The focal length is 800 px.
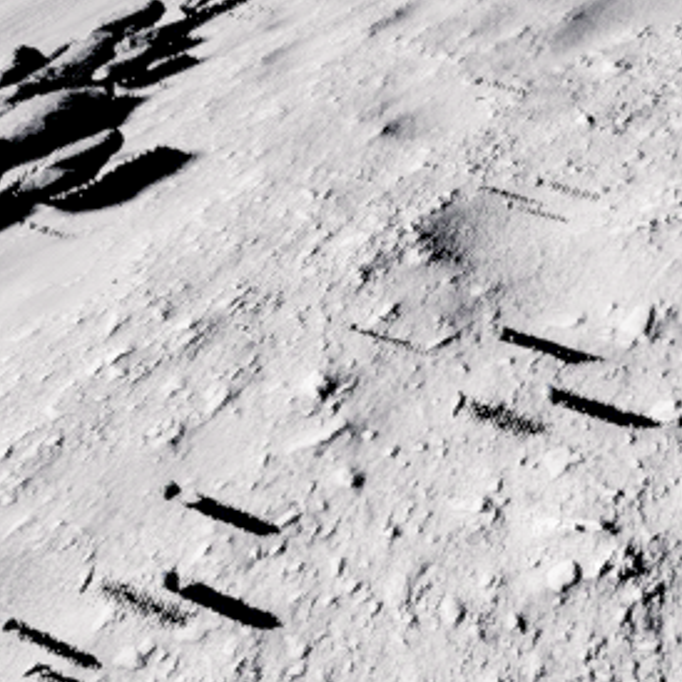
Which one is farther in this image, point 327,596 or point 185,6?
point 185,6

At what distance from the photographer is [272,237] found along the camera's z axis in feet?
11.8

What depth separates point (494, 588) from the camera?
161cm

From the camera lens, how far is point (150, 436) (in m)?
2.61

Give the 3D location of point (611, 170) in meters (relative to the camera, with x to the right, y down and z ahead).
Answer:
(1.00, -0.62, 2.89)

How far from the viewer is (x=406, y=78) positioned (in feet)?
15.7

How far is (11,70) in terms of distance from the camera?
9152 mm

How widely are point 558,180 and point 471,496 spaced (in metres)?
1.59

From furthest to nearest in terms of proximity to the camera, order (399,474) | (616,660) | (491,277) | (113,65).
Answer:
(113,65)
(491,277)
(399,474)
(616,660)

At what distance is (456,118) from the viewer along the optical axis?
3.95 meters

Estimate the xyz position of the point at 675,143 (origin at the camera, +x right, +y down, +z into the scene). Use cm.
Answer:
(123, -72, 287)

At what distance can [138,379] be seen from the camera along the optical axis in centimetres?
297

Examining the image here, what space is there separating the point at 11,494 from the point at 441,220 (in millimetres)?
1806

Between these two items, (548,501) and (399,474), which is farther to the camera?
(399,474)

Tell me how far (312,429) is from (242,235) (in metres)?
1.67

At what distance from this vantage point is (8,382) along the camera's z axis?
3.40 metres

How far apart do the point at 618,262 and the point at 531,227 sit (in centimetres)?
45

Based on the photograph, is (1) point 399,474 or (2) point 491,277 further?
(2) point 491,277

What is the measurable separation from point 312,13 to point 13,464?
592cm

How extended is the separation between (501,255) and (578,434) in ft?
3.18

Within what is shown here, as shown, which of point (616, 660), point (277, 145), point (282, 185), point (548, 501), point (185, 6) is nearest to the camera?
point (616, 660)

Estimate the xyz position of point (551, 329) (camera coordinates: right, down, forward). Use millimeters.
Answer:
(606, -29, 2242)

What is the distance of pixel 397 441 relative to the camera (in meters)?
2.11
